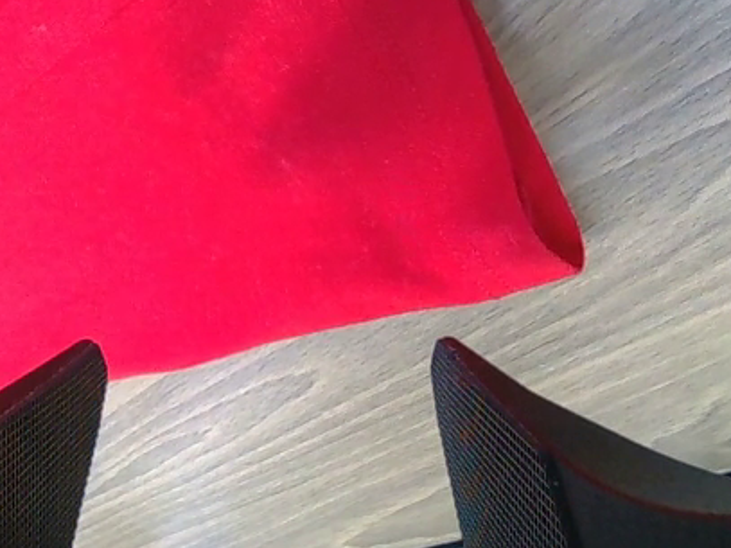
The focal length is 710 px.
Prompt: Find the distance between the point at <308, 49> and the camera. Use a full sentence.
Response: The distance between the lens and the point at <308, 49> is 158 mm.

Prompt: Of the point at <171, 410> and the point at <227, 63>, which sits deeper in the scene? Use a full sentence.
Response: Comparing the point at <171, 410> with the point at <227, 63>, the object at greater depth is the point at <171, 410>.

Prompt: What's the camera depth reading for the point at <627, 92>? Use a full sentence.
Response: In this image, the depth of the point at <627, 92> is roughly 157 mm.

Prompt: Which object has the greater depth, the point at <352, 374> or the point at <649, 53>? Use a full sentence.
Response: Between the point at <352, 374> and the point at <649, 53>, the one lying at greater depth is the point at <352, 374>.

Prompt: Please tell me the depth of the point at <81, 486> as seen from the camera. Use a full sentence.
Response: The point at <81, 486> has a depth from the camera of 133 mm.

